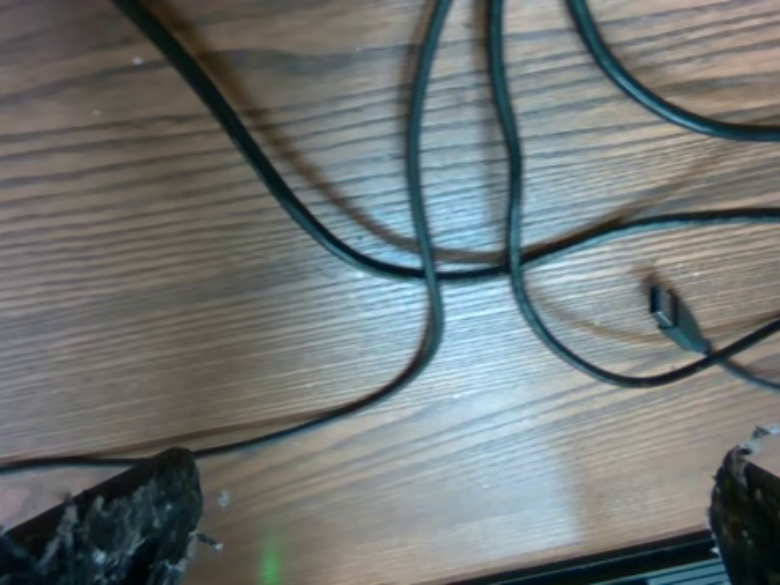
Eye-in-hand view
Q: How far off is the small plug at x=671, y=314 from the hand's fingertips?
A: 15.1 cm
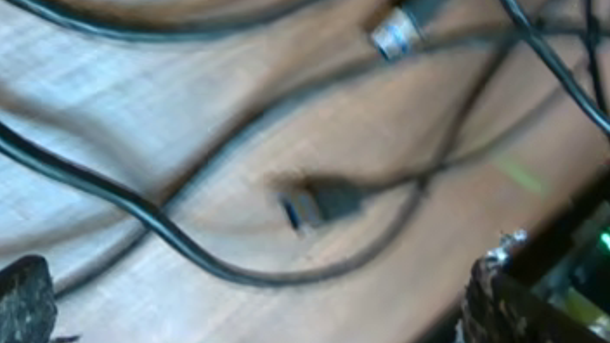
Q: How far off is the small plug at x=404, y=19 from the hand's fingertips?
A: 9.7 cm
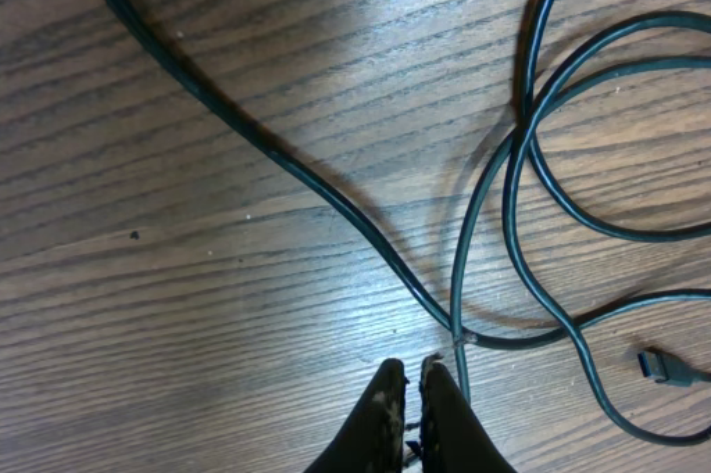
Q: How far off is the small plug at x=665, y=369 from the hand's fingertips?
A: 18.2 cm
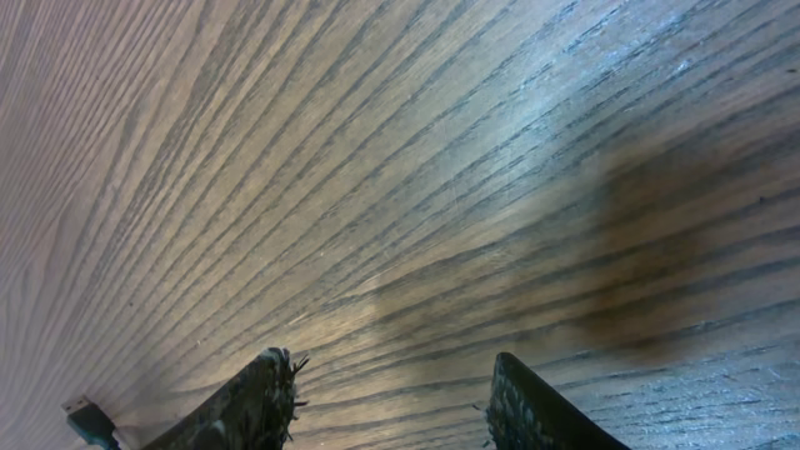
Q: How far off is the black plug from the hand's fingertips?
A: 26.5 cm
